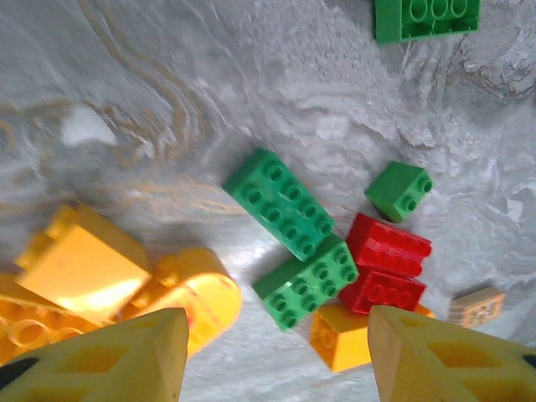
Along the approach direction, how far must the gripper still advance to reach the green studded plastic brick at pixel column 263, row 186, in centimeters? Around 9.1 centimeters to go.
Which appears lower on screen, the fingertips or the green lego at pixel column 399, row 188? The fingertips are lower in the image.
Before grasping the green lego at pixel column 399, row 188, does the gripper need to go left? no
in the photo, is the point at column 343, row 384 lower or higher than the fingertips In the photo, the point at column 343, row 384 appears lower than the fingertips.
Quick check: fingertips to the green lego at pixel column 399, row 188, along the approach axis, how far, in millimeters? Around 125 millimeters to go.
